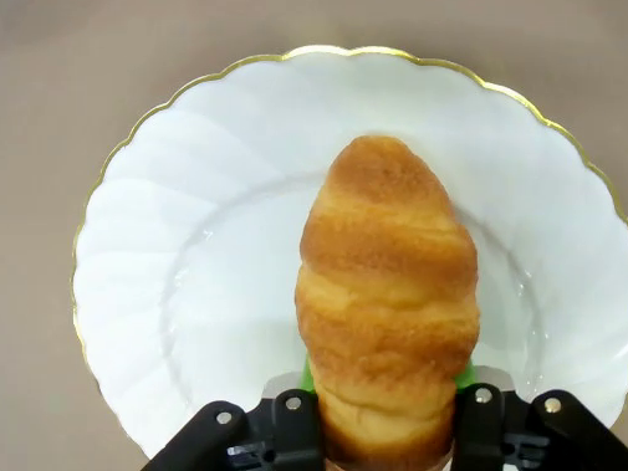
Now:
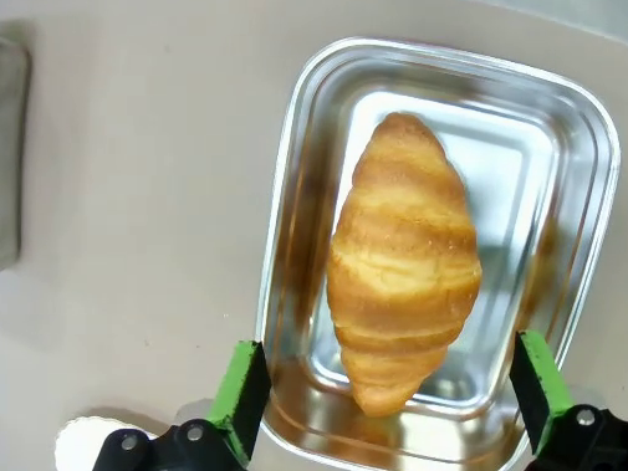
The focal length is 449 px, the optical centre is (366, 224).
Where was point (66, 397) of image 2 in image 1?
[107, 119]
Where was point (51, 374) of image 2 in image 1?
[78, 80]
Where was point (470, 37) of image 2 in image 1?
out of view
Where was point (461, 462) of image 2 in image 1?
out of view
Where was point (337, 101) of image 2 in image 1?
out of view
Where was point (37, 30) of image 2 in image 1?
out of view
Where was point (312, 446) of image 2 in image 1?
out of view
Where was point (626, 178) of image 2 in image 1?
out of view
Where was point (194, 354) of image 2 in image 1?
out of view
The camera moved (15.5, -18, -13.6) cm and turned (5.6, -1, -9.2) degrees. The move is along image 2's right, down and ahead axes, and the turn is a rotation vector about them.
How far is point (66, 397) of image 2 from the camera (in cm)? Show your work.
Same point in image 1: (107, 119)
Lens distortion: too large to triangulate
Depth ~ 28.8 cm
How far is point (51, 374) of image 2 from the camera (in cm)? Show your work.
Same point in image 1: (78, 80)
Lens distortion: too large to triangulate
Depth ~ 28.6 cm
